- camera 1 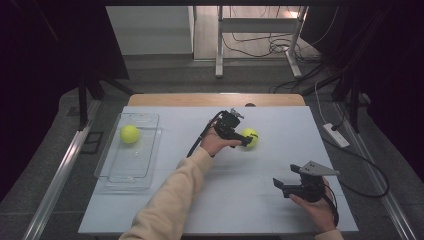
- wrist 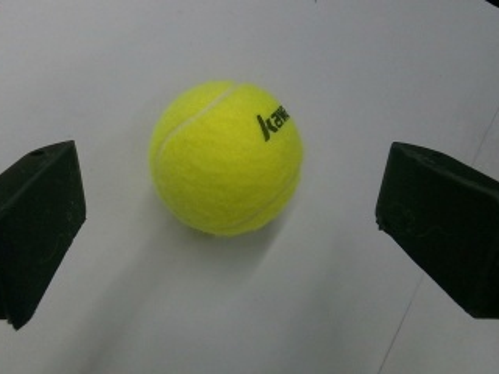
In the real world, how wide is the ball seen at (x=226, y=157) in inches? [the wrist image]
~2.4 inches.
